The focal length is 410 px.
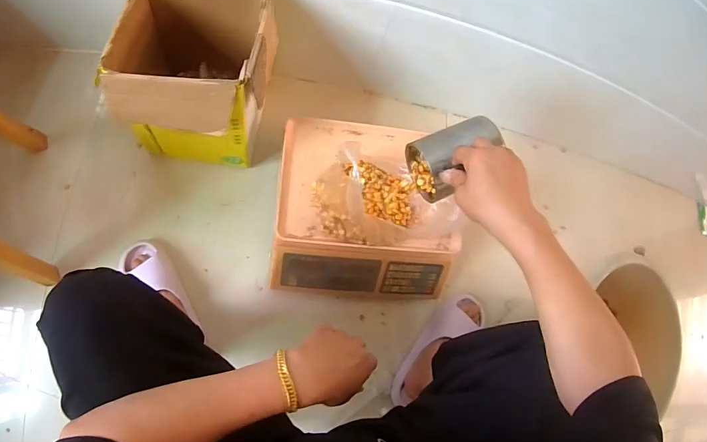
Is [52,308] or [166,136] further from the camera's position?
[166,136]

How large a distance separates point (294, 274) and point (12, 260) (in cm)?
47.9

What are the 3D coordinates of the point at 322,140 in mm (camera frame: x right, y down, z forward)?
(-54, -145, 738)

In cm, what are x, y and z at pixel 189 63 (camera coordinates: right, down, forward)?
(-33.3, -32.7, 75.9)

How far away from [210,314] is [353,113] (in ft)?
1.828

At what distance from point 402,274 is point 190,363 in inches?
18.79

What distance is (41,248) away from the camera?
2.202ft

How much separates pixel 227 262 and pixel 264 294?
9.4 cm

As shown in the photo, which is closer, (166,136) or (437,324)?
(166,136)

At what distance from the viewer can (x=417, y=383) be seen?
0.736 meters

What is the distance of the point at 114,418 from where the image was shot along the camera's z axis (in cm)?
24.7

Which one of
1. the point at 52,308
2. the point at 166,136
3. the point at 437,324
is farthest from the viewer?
the point at 437,324

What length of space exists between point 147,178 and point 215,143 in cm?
19.4

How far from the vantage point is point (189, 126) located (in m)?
0.574

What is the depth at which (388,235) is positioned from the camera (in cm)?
70.2

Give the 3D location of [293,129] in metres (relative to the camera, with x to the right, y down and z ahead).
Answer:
(-0.107, -0.164, 0.723)

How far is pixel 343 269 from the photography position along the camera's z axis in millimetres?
729

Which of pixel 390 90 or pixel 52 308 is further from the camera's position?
pixel 390 90

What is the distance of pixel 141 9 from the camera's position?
1.849ft

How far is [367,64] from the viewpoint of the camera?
32.40 inches

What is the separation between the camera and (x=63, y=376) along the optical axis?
0.268 m

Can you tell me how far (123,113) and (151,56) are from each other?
21.2 centimetres

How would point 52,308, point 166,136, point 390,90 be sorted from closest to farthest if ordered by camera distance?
point 52,308, point 166,136, point 390,90
